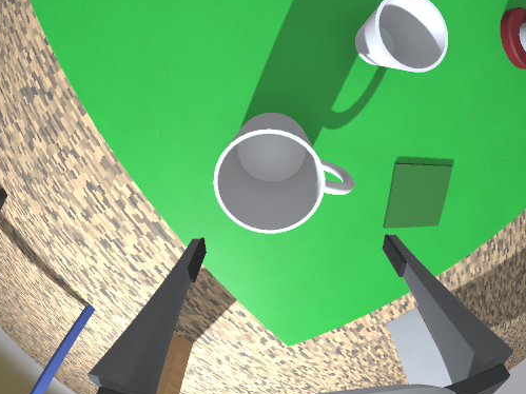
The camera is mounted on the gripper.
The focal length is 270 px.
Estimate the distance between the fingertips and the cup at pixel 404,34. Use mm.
235 mm

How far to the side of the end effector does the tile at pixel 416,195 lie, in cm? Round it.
right 17 cm

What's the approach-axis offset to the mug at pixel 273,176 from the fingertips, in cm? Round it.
18 cm

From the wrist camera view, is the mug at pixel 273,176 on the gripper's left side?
yes

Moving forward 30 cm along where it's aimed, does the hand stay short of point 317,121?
no

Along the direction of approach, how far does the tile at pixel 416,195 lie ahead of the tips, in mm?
174 mm

